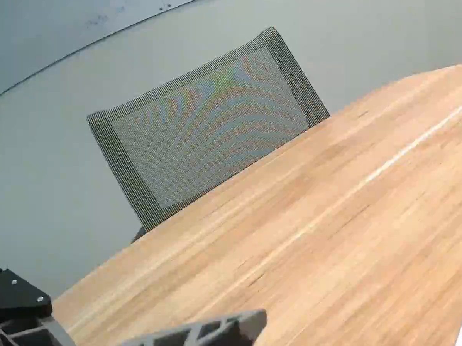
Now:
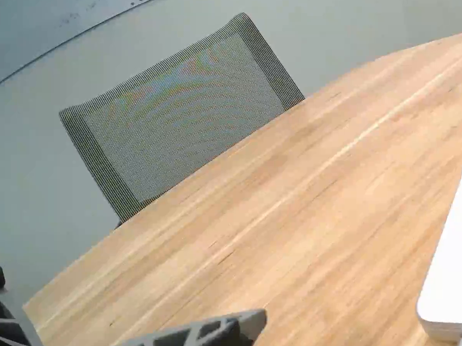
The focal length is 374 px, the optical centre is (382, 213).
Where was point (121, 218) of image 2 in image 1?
[145, 227]
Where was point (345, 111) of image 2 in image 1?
[372, 134]
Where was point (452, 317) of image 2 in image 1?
out of view
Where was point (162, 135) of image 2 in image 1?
[188, 144]
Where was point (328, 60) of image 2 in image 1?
[350, 73]
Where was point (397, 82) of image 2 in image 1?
[424, 107]
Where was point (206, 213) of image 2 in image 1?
[234, 230]
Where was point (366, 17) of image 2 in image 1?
[389, 31]
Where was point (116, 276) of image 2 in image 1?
[143, 287]
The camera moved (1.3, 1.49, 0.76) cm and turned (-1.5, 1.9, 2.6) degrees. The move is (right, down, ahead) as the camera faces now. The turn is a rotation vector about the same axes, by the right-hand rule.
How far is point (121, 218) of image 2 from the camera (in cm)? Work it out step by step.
Same point in image 1: (145, 227)
Lens distortion: too large to triangulate
Depth ≈ 69.9 cm
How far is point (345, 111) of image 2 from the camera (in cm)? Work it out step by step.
Same point in image 1: (372, 134)
Lens distortion: small
With the camera's turn undone = (372, 134) rotated by (1.5, -1.9, -2.6) degrees = (356, 124)
Parallax in y = 124 − 111 = 13 px
Pixels from centre = 124 − 213 = -89 px
Depth = (focal length × move down − pixels from centre × move ahead) / parallax = (374 × 1.49 − (-89) × 0.76) / 13 = (557.26 − (-67.64)) / 13 = 624.9 / 13 = 48.1 cm
